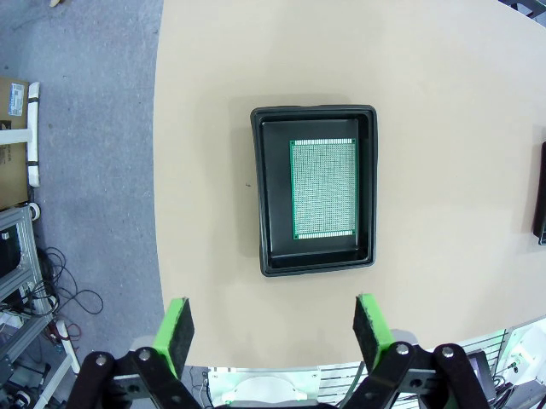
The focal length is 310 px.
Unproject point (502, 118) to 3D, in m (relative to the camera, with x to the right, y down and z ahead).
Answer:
(0.346, -0.136, 0.359)

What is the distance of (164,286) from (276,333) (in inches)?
6.58

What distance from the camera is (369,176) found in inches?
13.09

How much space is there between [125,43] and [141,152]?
1.538 feet

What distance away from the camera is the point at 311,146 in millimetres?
347

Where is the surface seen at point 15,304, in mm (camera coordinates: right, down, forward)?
(-1205, 450, 1020)

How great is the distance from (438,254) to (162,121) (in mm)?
409

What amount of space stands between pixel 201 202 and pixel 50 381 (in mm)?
1653

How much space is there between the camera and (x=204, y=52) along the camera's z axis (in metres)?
0.314

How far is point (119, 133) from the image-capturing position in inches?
44.07

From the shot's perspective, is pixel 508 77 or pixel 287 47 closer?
pixel 287 47

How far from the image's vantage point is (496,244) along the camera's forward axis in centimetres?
40.8

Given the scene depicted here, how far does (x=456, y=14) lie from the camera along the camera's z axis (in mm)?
318

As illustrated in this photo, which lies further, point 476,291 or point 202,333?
point 476,291

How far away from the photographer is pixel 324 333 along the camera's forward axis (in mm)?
413

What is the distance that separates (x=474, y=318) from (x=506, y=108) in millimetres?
358

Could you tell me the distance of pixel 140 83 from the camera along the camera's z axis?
107.6 cm

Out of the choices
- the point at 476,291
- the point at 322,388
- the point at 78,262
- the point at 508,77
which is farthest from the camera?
the point at 78,262

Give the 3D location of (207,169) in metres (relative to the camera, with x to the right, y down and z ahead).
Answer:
(-0.075, -0.044, 0.346)

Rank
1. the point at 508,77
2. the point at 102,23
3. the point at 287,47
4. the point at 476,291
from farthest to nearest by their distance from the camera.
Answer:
1. the point at 102,23
2. the point at 476,291
3. the point at 508,77
4. the point at 287,47

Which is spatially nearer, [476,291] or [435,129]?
[435,129]

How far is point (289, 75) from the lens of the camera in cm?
32.9

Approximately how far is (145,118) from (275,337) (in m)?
1.027
